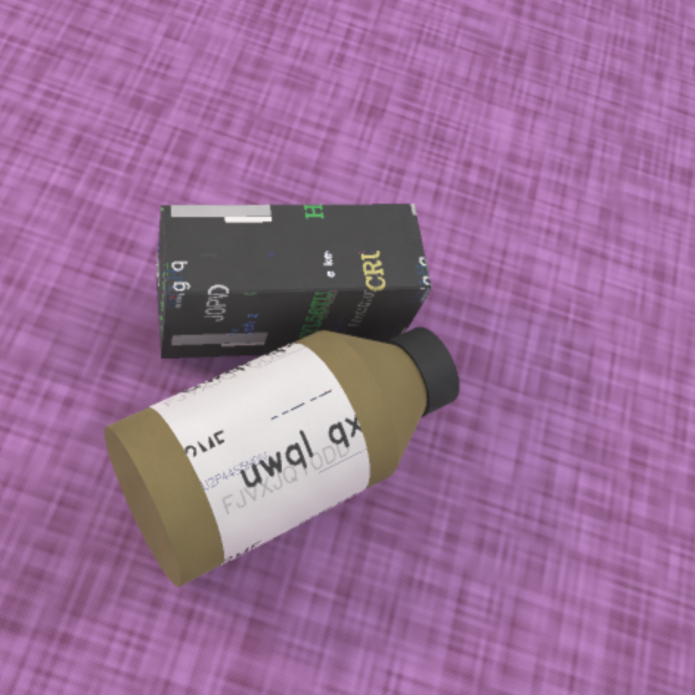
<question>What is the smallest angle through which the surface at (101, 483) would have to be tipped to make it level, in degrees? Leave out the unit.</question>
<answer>0</answer>
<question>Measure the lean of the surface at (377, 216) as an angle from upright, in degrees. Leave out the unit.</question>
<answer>90</answer>
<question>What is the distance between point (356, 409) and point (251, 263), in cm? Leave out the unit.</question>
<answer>6</answer>
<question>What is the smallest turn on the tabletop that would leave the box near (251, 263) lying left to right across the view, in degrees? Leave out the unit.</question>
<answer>8</answer>
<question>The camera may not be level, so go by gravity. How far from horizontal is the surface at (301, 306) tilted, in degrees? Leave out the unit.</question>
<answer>90</answer>
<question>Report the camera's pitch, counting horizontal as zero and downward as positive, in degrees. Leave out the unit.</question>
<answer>61</answer>
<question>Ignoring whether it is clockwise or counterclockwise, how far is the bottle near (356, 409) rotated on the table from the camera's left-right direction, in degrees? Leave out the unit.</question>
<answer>31</answer>
